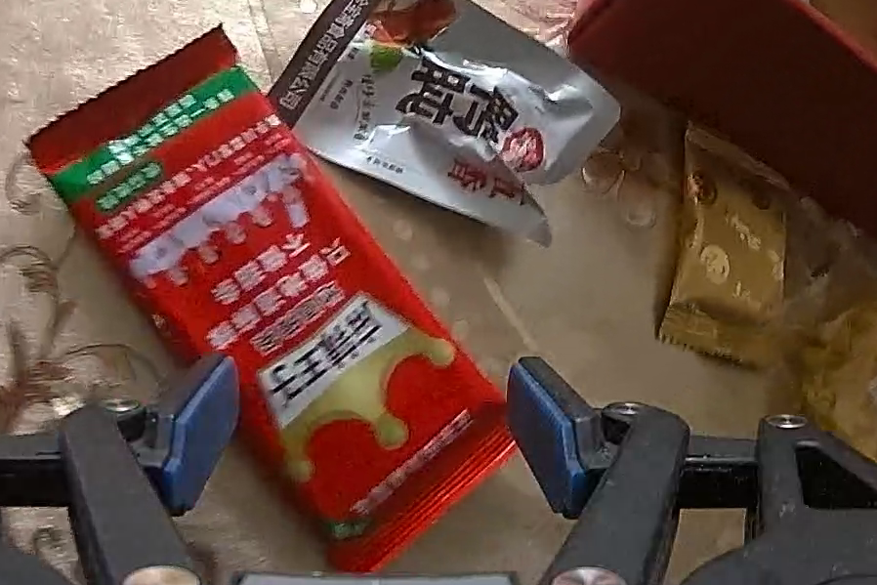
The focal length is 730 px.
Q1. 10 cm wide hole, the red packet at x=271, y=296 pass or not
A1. Yes.

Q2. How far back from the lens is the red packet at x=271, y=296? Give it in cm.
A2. 16.4 cm.

